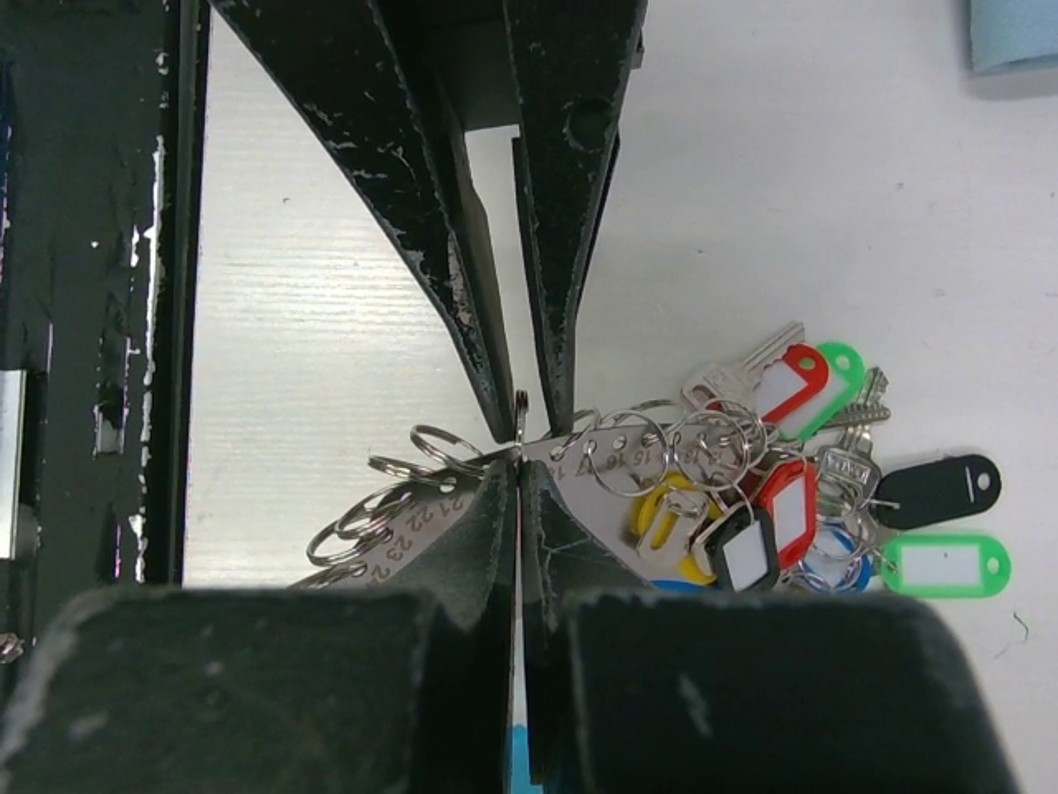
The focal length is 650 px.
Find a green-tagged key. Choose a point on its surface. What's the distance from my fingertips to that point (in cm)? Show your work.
Where the fingertips would meet: at (521, 472), depth: about 14.9 cm
Green-tagged key: at (923, 566), depth: about 23.1 cm
Ahead = object depth - fingertip depth = 23.1 - 14.9 = 8.2 cm
Right of the fingertips: about 14.4 cm
Down from the fingertips: about 4.4 cm
Straight-line distance = sqrt(ahead^2 + right^2 + down^2) = sqrt(8.2^2 + 14.4^2 + 4.4^2) = 17.1 cm
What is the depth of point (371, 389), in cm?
23.9
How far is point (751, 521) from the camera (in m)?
0.20
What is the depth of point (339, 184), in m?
0.25
